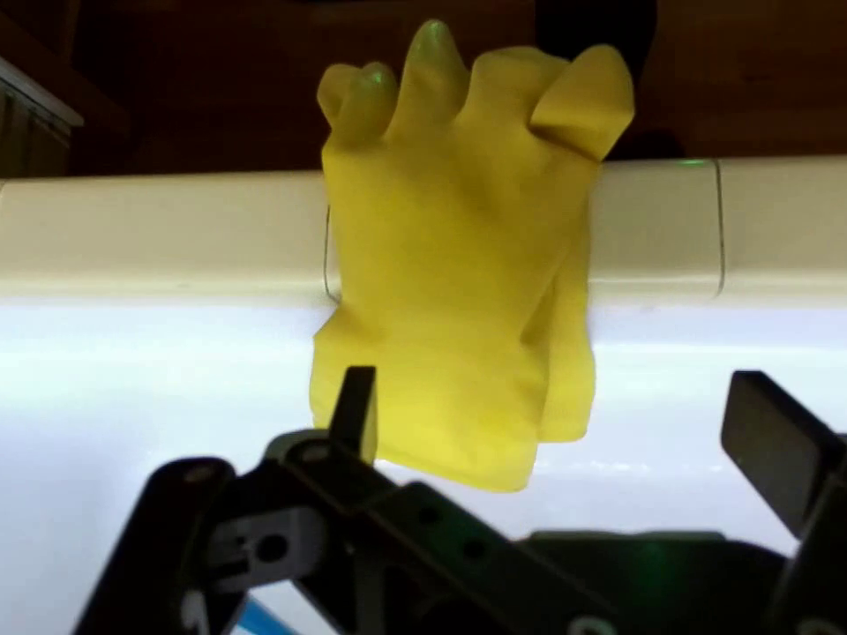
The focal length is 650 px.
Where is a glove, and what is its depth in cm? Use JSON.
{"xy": [461, 155], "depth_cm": 22.8}
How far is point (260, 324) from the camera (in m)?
0.296
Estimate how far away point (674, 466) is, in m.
0.402
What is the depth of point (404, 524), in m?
0.089
